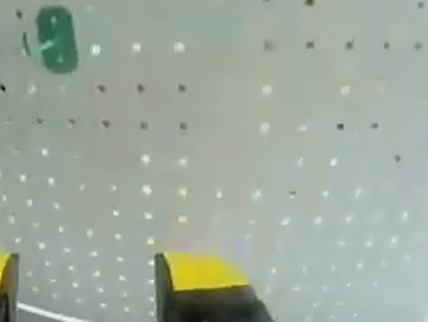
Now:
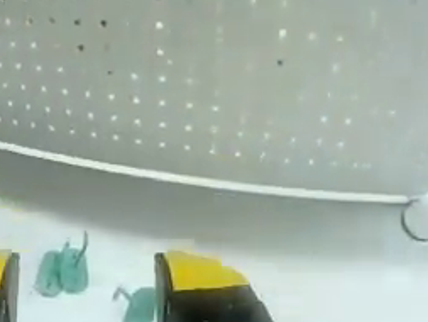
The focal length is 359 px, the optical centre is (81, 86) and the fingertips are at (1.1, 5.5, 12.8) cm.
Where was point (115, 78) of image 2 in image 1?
[102, 244]
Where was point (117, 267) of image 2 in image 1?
out of view
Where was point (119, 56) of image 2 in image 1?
[107, 219]
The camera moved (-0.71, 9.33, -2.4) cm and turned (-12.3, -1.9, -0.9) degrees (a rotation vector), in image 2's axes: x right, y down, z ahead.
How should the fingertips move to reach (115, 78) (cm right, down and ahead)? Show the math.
Match in image 1: (102, 244)
Lens distortion: too large to triangulate
Depth ~ 33.9 cm
Right of the camera = (x - centre x) * depth / focal length = (115 - 81) * 33.9 / 359 = 3.2 cm
Down from the camera = (y - centre y) * depth / focal length = (78 - 86) * 33.9 / 359 = -0.8 cm
From the fingertips = (right, down, depth) - fingertips = (3.2, -0.8, 33.9) - (1.1, 5.5, 12.8) = (2.1, -6.3, 21.1) cm
Between the fingers? no
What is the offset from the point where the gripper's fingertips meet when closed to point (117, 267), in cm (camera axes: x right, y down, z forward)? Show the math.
Match in image 1: out of view, so can't triangulate
Depth ~ 29.1 cm
Right of the camera ~ 3.2 cm
Down from the camera ~ 16.2 cm
From the fingertips = (right, down, depth) - fingertips = (3.2, 16.2, 29.1) - (1.1, 5.5, 12.8) = (2.1, 10.7, 16.3) cm
Between the fingers? no
